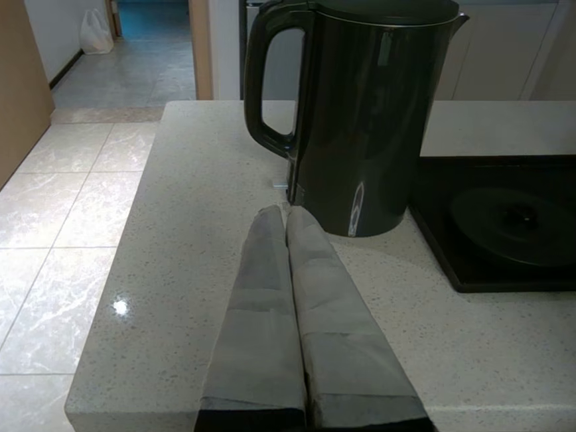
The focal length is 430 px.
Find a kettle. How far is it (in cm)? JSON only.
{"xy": [377, 40], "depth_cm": 35.2}
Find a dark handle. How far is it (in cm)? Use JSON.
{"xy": [274, 141], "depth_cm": 46.5}
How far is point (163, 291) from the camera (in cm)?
41.8
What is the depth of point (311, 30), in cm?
39.0
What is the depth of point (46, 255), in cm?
178.7
